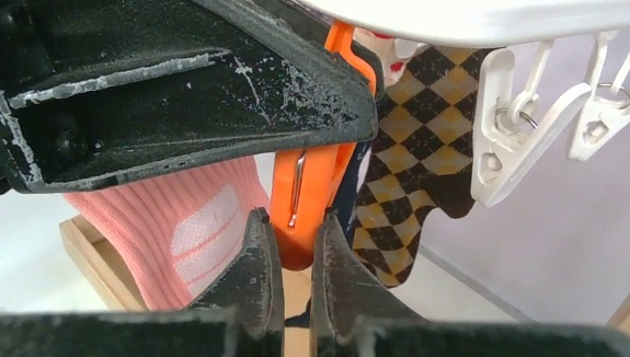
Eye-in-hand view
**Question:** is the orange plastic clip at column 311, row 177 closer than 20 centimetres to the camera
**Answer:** Yes.

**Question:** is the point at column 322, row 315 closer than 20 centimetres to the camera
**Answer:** Yes.

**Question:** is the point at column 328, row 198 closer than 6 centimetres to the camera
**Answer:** No.

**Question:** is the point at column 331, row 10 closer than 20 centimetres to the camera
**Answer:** Yes.

